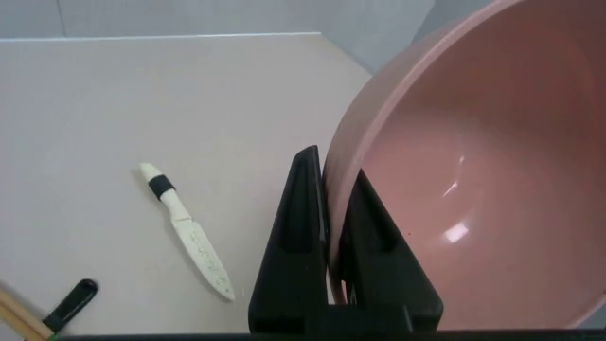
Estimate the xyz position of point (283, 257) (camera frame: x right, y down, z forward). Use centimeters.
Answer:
(-0.4, 1.9, 7.3)

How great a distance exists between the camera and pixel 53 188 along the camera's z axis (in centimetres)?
30.6

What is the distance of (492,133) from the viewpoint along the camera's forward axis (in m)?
0.157

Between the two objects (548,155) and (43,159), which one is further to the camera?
(43,159)

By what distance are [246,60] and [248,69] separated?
0.096 feet

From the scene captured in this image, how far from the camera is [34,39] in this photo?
41.5cm

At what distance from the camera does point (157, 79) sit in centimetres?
46.3

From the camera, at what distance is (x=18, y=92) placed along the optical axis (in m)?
0.354

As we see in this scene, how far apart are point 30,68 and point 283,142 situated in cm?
33.7

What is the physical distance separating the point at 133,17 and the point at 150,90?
0.469 ft

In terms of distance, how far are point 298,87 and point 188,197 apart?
33.4 cm

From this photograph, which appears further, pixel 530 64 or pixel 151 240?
pixel 151 240

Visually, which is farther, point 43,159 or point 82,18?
point 82,18

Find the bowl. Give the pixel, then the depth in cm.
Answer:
(473,170), 16.2 cm

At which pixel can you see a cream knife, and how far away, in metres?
(187, 232), 0.325 metres

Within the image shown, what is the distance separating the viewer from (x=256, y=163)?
43.7 cm

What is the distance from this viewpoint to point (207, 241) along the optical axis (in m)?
0.329

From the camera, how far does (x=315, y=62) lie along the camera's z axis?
689 mm

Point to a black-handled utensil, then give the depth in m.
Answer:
[71,303], 0.252 m

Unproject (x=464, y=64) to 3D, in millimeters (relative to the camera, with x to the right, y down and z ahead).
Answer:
(67, -46, 127)
